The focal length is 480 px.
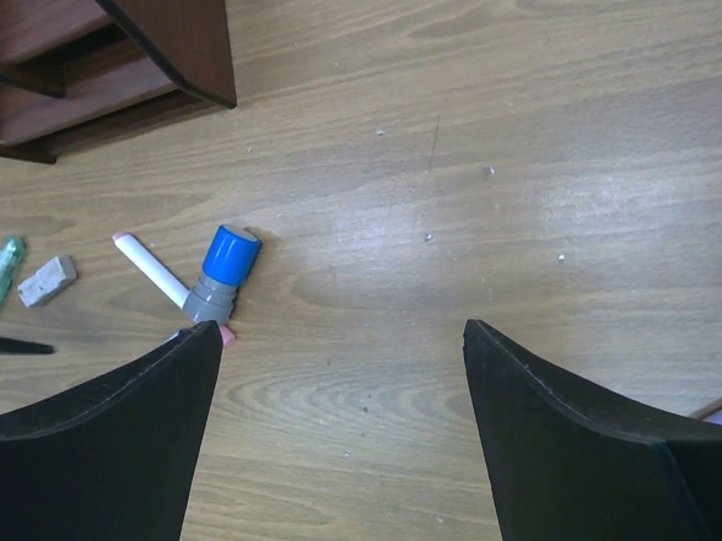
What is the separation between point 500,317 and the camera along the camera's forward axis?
0.260m

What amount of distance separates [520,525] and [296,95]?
0.273 m

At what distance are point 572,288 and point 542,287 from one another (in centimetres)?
1.5

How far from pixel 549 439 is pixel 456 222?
7.68 inches

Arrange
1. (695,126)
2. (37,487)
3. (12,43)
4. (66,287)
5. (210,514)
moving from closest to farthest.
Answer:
(37,487), (695,126), (12,43), (210,514), (66,287)

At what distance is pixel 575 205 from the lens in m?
0.245

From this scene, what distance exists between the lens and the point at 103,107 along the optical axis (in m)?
0.305

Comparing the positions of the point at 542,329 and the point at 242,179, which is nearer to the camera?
the point at 542,329

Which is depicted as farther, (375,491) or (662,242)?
(375,491)

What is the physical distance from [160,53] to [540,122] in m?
0.207

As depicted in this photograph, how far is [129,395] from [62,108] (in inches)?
11.99

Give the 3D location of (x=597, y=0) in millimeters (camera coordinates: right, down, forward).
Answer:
(119, -136, 239)

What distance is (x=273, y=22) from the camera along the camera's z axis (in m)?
0.309

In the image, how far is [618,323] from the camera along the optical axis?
239 mm

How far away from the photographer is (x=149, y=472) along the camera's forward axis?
99mm

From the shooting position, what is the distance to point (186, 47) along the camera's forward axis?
0.277 meters

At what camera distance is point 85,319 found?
377 mm

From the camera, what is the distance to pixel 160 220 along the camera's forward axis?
34.7cm

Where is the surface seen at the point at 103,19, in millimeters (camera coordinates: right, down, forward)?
(-135, -133, 250)

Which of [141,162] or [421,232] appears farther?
[141,162]

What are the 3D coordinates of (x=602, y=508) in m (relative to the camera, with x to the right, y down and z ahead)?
(0.033, 0.032, 0.064)

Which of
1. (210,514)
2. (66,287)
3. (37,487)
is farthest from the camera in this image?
(66,287)

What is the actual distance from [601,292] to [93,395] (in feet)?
0.751
